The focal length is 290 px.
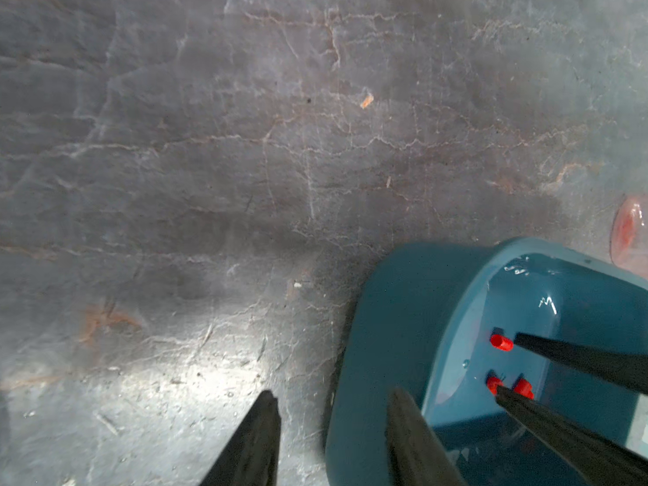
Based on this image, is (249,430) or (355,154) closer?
(249,430)

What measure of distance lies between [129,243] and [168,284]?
1.9cm

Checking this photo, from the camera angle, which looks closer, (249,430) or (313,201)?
(249,430)

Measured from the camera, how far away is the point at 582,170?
0.842ft

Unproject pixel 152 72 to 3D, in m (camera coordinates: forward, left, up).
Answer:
(0.101, 0.059, 0.055)

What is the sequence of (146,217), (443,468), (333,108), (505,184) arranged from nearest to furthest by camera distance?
(443,468)
(146,217)
(333,108)
(505,184)

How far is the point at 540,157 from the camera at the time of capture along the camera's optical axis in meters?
0.221

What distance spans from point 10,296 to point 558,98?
328 mm

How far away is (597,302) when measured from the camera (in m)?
0.228

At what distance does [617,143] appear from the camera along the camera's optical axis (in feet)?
0.927

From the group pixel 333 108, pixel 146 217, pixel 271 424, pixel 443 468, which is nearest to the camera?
pixel 443 468

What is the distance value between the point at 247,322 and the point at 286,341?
0.022m

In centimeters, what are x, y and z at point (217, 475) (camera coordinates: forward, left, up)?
(6.2, 2.2, -4.6)

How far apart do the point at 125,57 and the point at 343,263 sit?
11.4 centimetres

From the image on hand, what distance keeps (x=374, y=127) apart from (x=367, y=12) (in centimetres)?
4.7

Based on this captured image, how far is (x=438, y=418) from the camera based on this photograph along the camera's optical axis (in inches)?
8.00

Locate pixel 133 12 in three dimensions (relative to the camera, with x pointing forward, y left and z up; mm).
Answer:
(96, 62, 70)

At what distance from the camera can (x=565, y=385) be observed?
0.247m

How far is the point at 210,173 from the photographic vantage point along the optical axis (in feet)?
0.375

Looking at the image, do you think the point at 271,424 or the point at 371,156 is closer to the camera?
the point at 271,424

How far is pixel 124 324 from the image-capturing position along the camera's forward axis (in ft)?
0.354

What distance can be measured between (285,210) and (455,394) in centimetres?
17.7

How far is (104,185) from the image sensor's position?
0.325ft
